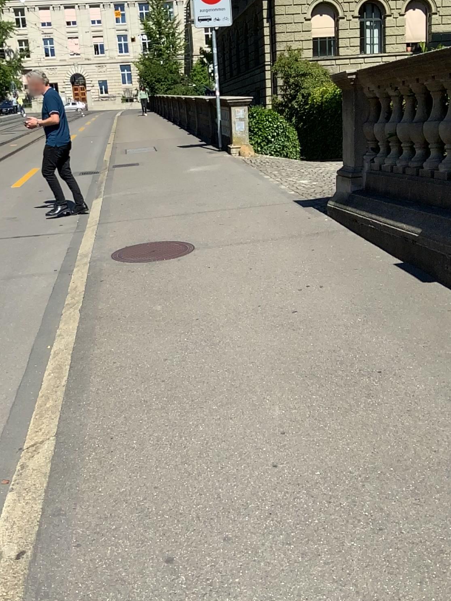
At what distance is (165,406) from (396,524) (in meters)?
1.21

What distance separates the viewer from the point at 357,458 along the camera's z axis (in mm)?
2404

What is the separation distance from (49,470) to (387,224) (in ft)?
10.8

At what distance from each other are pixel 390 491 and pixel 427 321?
1.60 m

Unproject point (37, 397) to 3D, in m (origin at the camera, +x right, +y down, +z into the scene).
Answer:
(-0.91, 0.47, 3.15)

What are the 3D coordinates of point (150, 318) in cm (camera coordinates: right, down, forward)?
(-46, 11, 399)

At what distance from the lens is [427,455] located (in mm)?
2386

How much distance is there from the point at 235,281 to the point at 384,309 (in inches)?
43.7

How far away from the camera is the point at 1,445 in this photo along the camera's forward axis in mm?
2831

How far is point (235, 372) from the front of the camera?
317 centimetres

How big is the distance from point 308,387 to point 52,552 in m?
1.36

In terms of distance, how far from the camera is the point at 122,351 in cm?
355

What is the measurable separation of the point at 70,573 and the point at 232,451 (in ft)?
2.56

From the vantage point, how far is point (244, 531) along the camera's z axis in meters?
2.07

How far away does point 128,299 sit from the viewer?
4.33 meters

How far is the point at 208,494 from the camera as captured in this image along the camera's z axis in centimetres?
227

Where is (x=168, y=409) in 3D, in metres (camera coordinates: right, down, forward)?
(-0.25, 0.48, 2.88)

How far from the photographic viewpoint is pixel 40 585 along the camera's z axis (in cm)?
193
